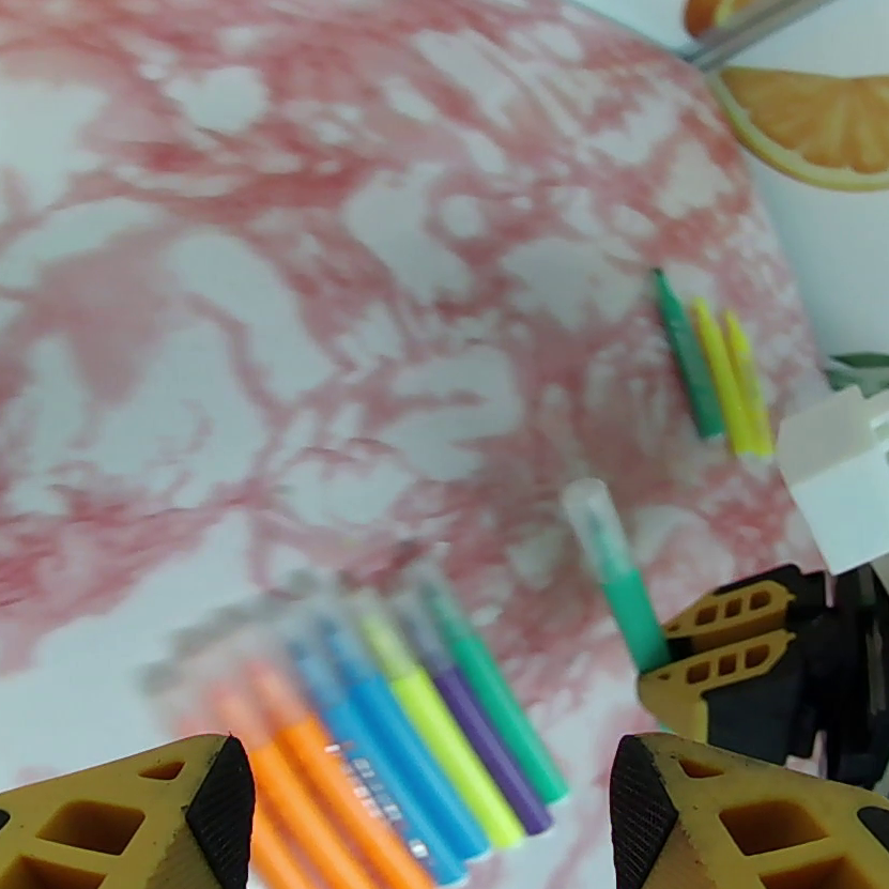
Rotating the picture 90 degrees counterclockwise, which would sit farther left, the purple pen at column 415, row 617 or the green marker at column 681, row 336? The green marker.
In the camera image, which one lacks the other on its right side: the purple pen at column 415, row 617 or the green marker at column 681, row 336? The green marker.
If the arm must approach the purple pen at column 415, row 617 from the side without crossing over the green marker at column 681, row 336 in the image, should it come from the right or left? Left.
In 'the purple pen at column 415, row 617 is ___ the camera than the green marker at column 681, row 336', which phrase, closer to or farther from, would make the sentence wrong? Farther from.
